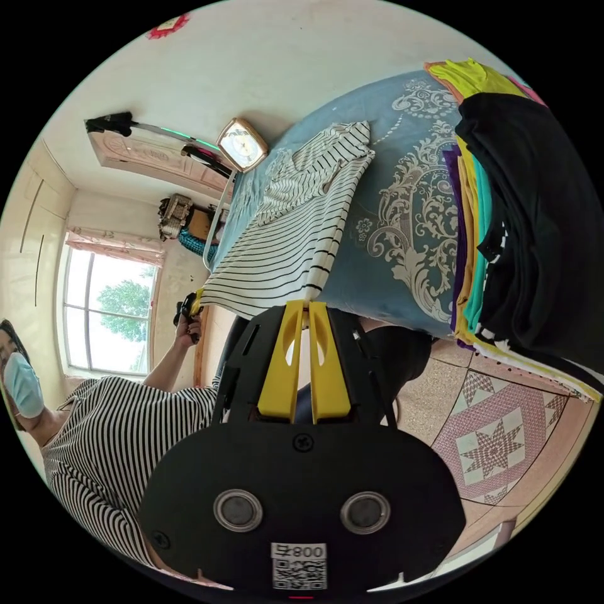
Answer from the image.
Is it the case that the point at column 394, row 245 is closer to the camera than the point at column 329, row 299? (yes/no)
=> Yes.
Which of these two is further from the camera: the point at column 447, row 302, the point at column 184, row 216?
=> point at column 184, row 216
Which sits further from the lens, the point at column 151, row 333 or the point at column 450, row 297?
=> point at column 151, row 333
